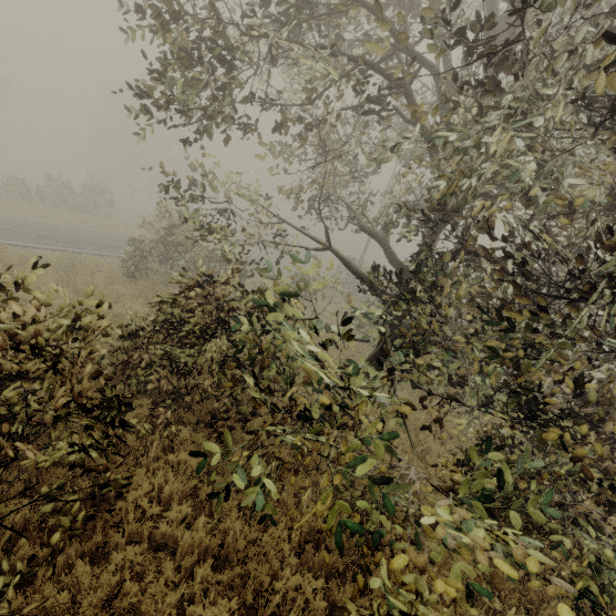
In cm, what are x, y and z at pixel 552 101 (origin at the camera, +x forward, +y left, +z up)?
(300, -202, 171)

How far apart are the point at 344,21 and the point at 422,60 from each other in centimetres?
150

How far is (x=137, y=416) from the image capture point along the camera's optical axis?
6470 millimetres

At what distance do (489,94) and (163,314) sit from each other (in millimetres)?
5164

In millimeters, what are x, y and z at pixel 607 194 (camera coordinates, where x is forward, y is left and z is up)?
(4610, -3756, 1432)

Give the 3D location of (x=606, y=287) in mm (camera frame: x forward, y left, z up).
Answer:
(2791, -2256, 158)

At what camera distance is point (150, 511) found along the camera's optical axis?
4301 mm

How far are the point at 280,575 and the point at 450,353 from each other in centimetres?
339

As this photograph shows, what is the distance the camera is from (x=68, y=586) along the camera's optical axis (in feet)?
11.3

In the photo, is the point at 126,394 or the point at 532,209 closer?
the point at 126,394

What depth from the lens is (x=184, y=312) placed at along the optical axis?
19.7 feet

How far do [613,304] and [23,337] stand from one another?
4.64 m

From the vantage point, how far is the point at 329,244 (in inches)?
287

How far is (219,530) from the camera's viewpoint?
4.85 m

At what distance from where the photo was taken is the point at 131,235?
26097mm

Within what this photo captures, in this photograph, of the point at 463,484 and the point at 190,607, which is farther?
the point at 190,607

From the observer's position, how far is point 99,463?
11.8ft

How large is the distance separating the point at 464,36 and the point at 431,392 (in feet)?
12.9

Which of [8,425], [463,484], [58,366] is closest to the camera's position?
[58,366]

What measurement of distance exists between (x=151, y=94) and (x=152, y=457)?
18.2ft

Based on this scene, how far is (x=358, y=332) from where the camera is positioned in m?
16.8

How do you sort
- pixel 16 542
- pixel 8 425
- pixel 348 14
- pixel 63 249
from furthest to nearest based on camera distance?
pixel 63 249 → pixel 348 14 → pixel 16 542 → pixel 8 425

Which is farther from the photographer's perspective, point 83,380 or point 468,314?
point 468,314
